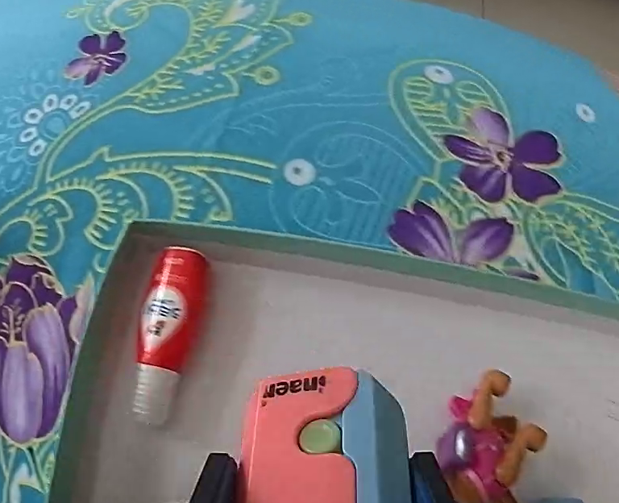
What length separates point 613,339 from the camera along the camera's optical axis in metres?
0.208

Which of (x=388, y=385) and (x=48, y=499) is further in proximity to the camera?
(x=388, y=385)

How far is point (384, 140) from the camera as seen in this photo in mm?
249

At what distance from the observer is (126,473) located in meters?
0.187

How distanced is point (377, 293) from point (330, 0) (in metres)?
0.198

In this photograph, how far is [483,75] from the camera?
0.266m

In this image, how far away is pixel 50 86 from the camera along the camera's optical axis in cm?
27.1

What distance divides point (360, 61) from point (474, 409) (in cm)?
19.6

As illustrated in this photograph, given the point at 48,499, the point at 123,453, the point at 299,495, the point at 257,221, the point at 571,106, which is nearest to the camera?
the point at 299,495

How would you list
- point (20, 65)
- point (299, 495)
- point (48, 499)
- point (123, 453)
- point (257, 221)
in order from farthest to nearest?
point (20, 65) > point (257, 221) > point (123, 453) > point (48, 499) > point (299, 495)

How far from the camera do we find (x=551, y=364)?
8.05 inches

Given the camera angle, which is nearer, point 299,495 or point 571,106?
point 299,495

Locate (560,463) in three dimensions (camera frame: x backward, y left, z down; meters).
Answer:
(-0.186, -0.114, 0.091)

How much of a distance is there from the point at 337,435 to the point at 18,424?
18.0 centimetres

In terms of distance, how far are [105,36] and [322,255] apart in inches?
8.43

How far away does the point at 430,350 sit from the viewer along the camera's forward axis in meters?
0.208

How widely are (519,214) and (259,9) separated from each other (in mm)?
198

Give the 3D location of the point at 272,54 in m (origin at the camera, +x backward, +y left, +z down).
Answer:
(-0.270, 0.021, -0.115)

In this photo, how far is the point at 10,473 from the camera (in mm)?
188

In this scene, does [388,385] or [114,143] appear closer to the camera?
[388,385]

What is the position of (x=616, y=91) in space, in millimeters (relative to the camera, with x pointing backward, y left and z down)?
(-267, -197, -114)

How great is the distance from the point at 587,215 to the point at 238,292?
0.602 feet

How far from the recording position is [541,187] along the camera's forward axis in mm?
239
